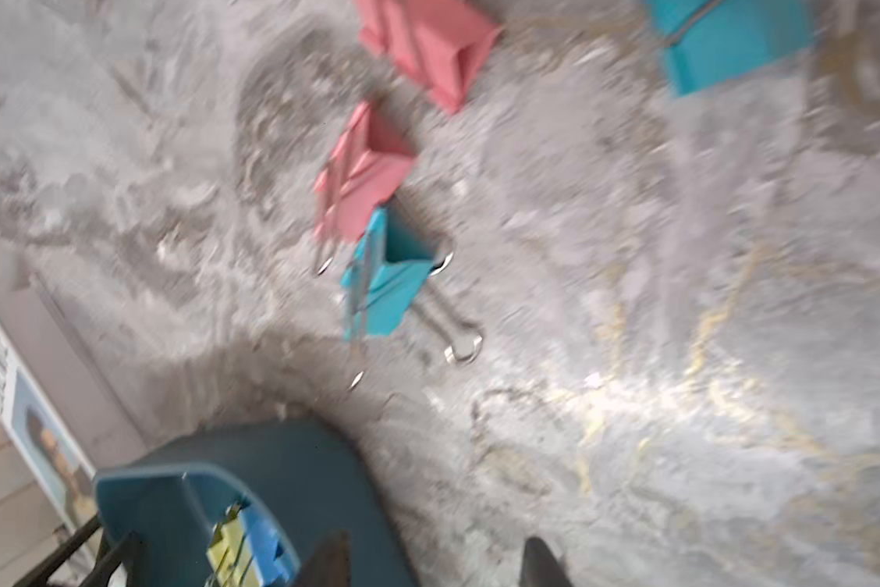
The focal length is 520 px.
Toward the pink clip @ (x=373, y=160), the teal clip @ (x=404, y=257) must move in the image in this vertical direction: up.
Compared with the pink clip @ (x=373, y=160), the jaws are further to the right in the image.
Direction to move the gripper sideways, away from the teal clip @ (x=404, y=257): right.
